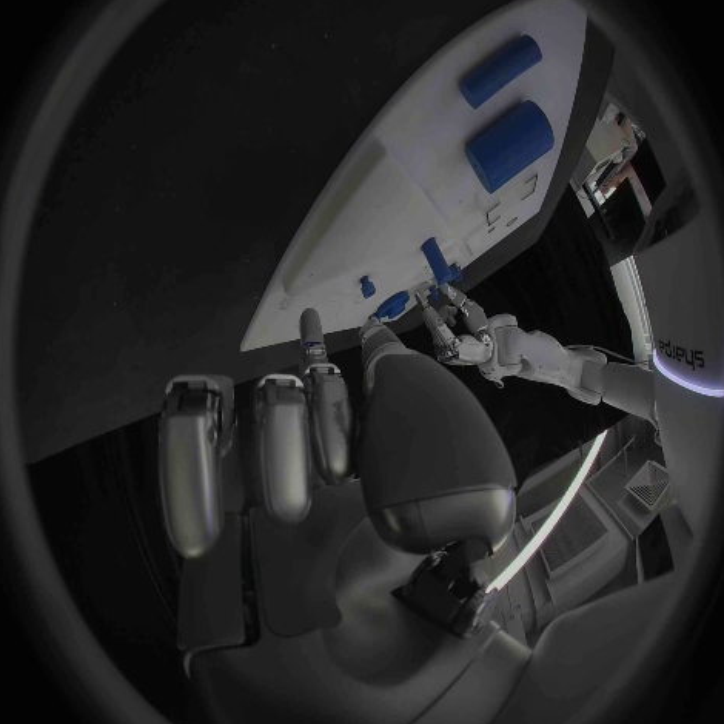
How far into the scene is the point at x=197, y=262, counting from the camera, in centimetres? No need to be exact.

9 centimetres

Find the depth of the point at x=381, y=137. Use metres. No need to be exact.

0.08 metres

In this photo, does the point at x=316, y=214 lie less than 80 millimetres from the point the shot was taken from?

nope

